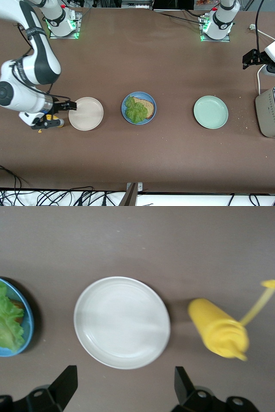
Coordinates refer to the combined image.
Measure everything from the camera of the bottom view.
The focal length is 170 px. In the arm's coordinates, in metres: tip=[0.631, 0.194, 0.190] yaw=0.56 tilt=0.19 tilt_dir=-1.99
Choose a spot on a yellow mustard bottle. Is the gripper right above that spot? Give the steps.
Yellow mustard bottle: at (217, 327)
Where the gripper would land: (146, 319)
Gap right in the picture ≈ 0.096 m
Gap up in the picture ≈ 0.029 m (as if seen from straight overhead; perspective puts the point's pixel below the landing spot)
Picture right, in the arm's axes = (cos(yaw), sin(yaw)) = (cos(0.56), sin(0.56)) = (0.847, 0.531)
Picture up, in the arm's axes = (-sin(yaw), cos(yaw)) = (-0.531, 0.847)
Move = gap right × picture right + gap up × picture up = 0.096 × (0.847, 0.531) + 0.029 × (-0.531, 0.847) = (0.066, 0.076) m
Goal = tip + move = (0.631, 0.194) + (0.066, 0.076) = (0.697, 0.270) m
Length of the move = √(0.066² + 0.076²) = 0.101 m
Lined up (within 0.02 m)? 0.101 ≥ 0.02, so no
